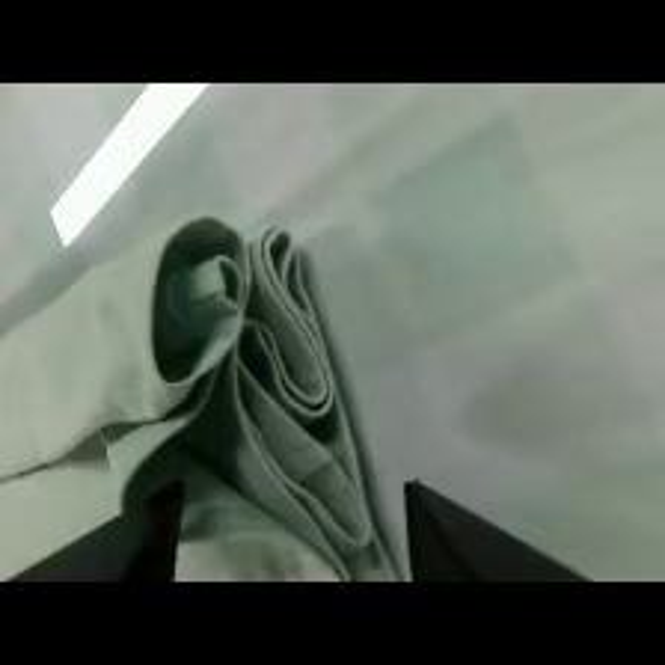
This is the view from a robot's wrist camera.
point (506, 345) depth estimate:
6.0 in
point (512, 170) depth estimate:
5.8 in
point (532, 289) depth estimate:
5.8 in
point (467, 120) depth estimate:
6.0 in
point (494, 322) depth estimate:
6.1 in
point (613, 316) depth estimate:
5.4 in
